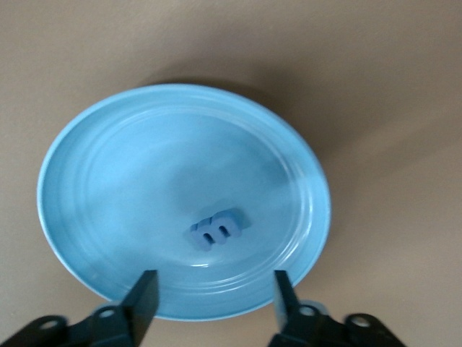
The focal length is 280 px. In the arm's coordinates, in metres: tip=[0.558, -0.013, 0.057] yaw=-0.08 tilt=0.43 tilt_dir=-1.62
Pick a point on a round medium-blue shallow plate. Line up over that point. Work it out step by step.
Round medium-blue shallow plate: pixel (86, 137)
Going straight down, the gripper lands at: (217, 225)
Offset right in the picture ≈ -0.076 m
Offset up in the picture ≈ 0.073 m
Picture right, in the arm's axes = (cos(yaw), sin(yaw)) = (cos(-0.08), sin(-0.08)) = (0.997, -0.080)
Picture up, in the arm's axes = (-sin(yaw), cos(yaw)) = (0.080, 0.997)
Move = offset right · picture right + offset up · picture up = -0.076 · (0.997, -0.080) + 0.073 · (0.080, 0.997) = (-0.070, 0.079) m
New position = tip + move = (0.558, -0.013) + (-0.070, 0.079) = (0.488, 0.066) m
Distance to move = √((-0.070)² + 0.079²) = 0.106 m
Already lined up (within 0.02 m)? 0.106 ≥ 0.02, so no
